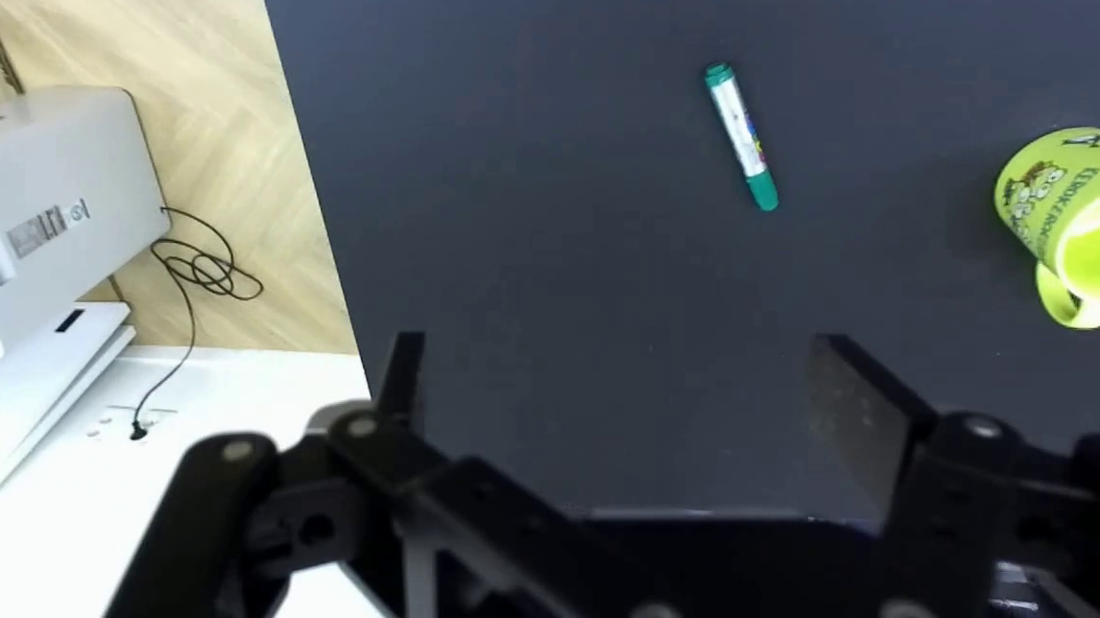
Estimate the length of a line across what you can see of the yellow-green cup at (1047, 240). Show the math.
True span ≈ 12.3 cm
Edges: (1047, 134), (1047, 309)
Span in pixels = 309 − 134 = 175 px
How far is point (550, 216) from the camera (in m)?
0.589
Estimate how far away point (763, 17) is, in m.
0.484
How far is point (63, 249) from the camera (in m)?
1.397
